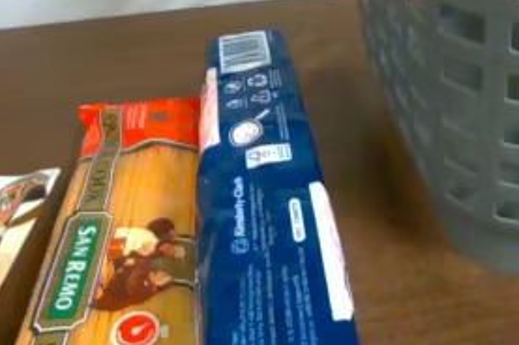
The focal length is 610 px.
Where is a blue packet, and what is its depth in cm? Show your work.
Location: (268, 237)
Opposite edges: (198, 239), (335, 235)
Apparent span = sqrt((335 - 198)^2 + (239 - 235)^2) = 137 px
Physical span ≈ 5.7 cm
Depth = focal length * physical span / apparent span = 610 * 5.7 / 137 = 25.4 cm
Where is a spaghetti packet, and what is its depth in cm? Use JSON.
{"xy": [105, 302], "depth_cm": 28.0}
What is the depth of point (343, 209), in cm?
35.8
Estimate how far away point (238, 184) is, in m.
0.28
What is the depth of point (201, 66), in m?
0.52
